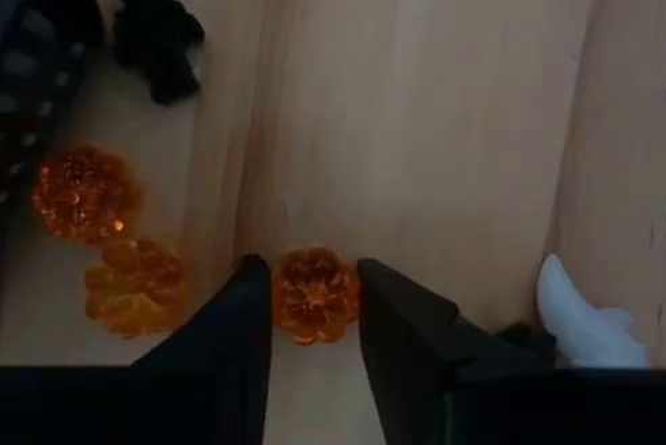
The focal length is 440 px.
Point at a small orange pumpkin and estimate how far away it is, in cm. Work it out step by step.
Location: (316, 293)
Opposite edges: (315, 246), (315, 343)
Apparent size = 343 − 246 = 97 px
Actual size ≈ 2.3 cm
Distance from the camera = focal length × actual size ÷ apparent size = 440 × 2.3 ÷ 97 = 10.4 cm
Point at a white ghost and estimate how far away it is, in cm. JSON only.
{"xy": [587, 323], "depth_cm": 10.7}
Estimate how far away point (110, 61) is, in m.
0.10
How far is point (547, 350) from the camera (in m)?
0.11
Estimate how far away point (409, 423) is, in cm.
7.6
